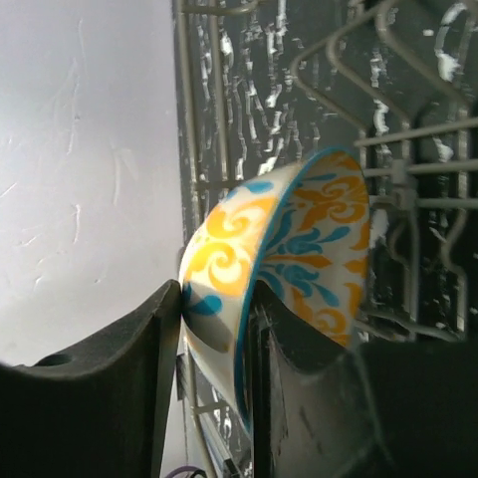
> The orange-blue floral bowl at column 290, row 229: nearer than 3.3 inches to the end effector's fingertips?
Yes.
